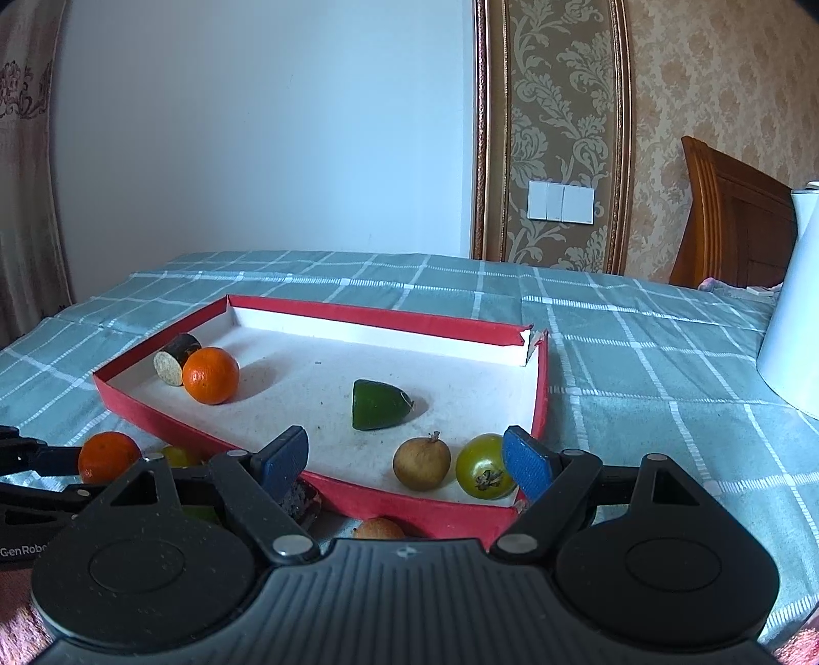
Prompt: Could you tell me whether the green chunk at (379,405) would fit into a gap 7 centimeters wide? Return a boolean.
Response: True

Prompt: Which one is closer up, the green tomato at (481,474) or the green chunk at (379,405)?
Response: The green tomato is closer to the camera.

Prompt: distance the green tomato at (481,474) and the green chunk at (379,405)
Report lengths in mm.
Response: I'd say 83 millimeters.

